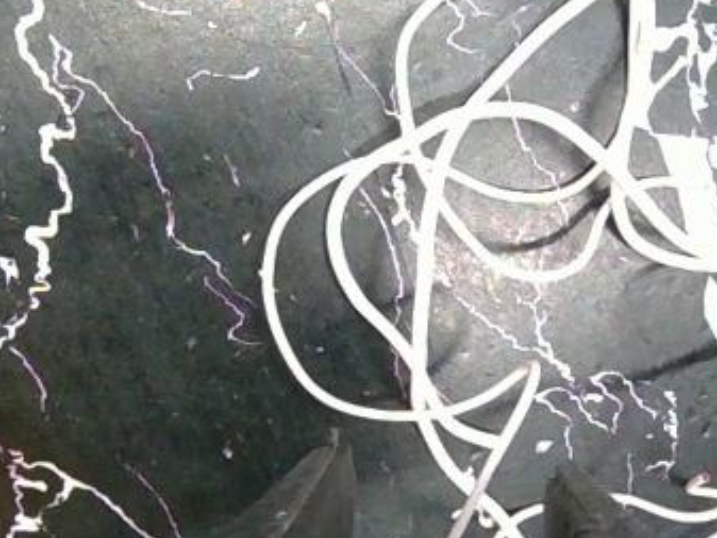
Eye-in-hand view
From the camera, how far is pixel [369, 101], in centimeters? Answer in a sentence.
In this image, the depth of pixel [369, 101] is roughly 17.9 cm.
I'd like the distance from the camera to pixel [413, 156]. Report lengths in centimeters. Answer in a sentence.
In camera coordinates, pixel [413, 156] has a depth of 18.2 cm.
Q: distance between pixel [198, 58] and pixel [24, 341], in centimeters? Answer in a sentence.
As the crow flies, pixel [198, 58] to pixel [24, 341] is 6.2 cm.
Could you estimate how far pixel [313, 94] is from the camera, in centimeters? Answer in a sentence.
The depth of pixel [313, 94] is 17.8 cm.
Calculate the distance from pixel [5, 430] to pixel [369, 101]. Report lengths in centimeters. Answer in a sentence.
Pixel [5, 430] and pixel [369, 101] are 9.4 cm apart.
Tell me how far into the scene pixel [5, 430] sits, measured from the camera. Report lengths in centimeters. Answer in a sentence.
Pixel [5, 430] is at a depth of 18.1 cm.
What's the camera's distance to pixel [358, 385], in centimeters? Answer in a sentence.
The range from the camera to pixel [358, 385] is 19.0 cm.
